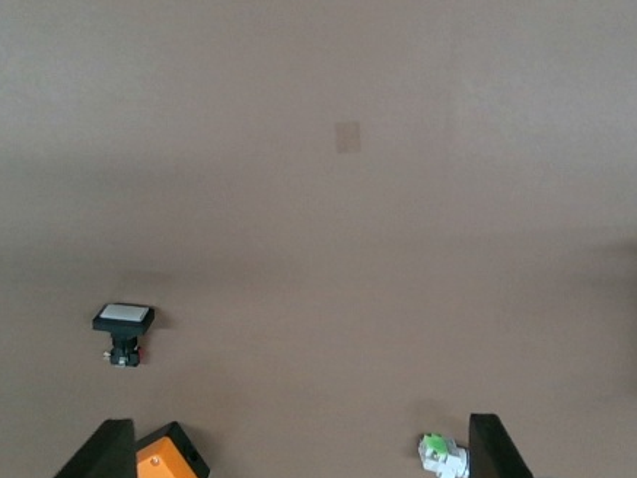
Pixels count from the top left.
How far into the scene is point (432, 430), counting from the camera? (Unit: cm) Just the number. 60.1
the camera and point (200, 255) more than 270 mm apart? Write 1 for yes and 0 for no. 1
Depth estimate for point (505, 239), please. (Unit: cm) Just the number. 55.6
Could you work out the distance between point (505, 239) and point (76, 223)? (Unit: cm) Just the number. 42.4
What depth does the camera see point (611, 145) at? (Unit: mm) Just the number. 533
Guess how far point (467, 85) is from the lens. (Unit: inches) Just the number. 20.7
